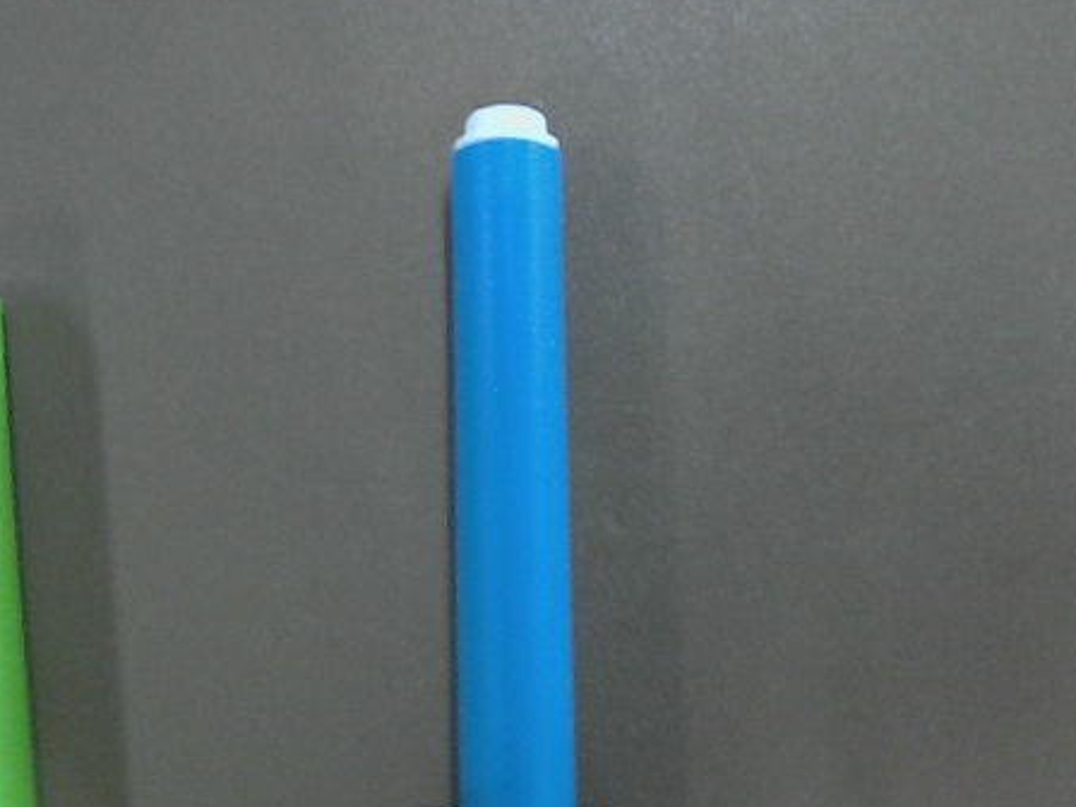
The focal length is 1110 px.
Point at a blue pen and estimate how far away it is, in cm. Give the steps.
Location: (507, 181)
Edge pixels: (457, 479), (567, 478)
Size in pixels = √((567 − 457)² + (479 − 478)²) = 110 px
Actual size ≈ 1.5 cm
Distance from the camera = focal length × actual size ÷ size in pixels = 1110 × 1.5 ÷ 110 = 15.1 cm
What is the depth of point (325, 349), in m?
0.173
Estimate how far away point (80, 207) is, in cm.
17.9
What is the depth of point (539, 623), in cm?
14.2
